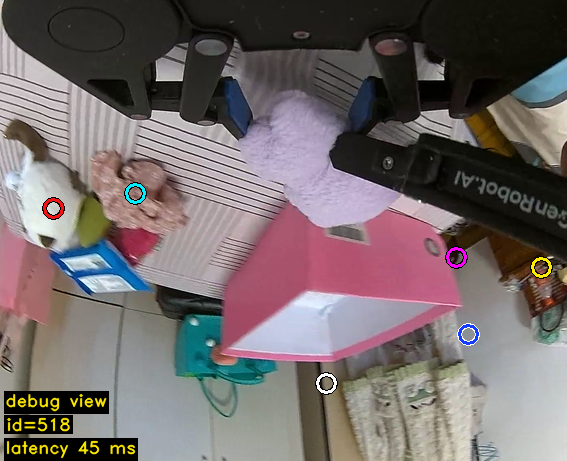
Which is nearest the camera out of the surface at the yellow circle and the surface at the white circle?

surface at the yellow circle

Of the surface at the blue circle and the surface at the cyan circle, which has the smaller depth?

surface at the cyan circle

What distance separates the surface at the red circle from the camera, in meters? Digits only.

0.228

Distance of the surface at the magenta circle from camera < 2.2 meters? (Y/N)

Y.

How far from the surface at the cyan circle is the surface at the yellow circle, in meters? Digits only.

1.410

